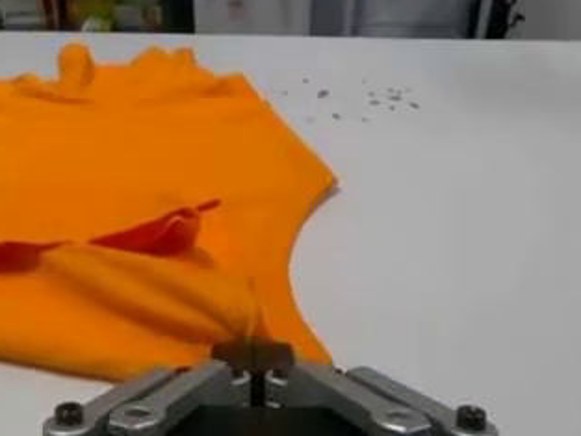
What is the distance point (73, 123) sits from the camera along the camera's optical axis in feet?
1.384

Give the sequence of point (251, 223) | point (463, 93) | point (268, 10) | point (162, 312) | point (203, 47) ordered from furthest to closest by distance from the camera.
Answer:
point (268, 10) → point (203, 47) → point (463, 93) → point (251, 223) → point (162, 312)

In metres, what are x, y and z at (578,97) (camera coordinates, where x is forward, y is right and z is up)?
(0.489, 0.216, 0.091)

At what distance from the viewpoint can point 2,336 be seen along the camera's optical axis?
0.236m

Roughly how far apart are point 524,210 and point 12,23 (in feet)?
5.973

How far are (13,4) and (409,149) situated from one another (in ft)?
5.743

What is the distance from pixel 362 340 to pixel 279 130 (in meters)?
0.191

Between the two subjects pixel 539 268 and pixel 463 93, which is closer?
pixel 539 268

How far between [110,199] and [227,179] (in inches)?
2.76

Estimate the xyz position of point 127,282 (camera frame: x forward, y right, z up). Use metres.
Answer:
(0.250, -0.068, -0.027)

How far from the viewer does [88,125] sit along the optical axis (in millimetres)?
420

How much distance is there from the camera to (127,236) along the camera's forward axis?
285 mm

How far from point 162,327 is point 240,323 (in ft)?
0.109

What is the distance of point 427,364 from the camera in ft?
0.813

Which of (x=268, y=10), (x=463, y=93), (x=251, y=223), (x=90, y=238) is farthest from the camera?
(x=268, y=10)

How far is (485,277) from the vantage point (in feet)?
0.974

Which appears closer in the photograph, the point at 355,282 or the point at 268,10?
the point at 355,282

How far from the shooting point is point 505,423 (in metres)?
0.226

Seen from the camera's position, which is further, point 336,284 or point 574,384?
point 336,284

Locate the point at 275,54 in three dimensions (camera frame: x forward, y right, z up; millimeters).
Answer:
(563, -15, 149)

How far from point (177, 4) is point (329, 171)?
5.187 feet

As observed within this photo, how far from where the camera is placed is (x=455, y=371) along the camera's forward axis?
0.807ft

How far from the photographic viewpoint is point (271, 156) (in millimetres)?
380
